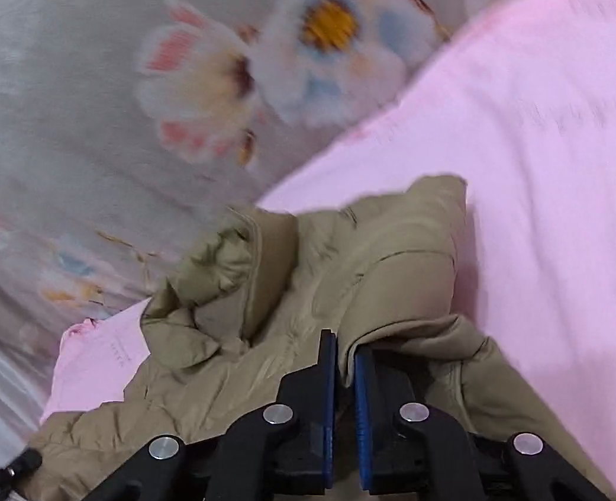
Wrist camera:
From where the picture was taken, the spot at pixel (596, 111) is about 19 cm away.
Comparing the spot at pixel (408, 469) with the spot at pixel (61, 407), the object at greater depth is the spot at pixel (61, 407).
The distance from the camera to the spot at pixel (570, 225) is 17 cm.
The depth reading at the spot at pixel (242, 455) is 7 cm.
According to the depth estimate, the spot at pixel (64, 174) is 47 cm from the camera.
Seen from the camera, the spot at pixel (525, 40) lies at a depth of 29 cm.
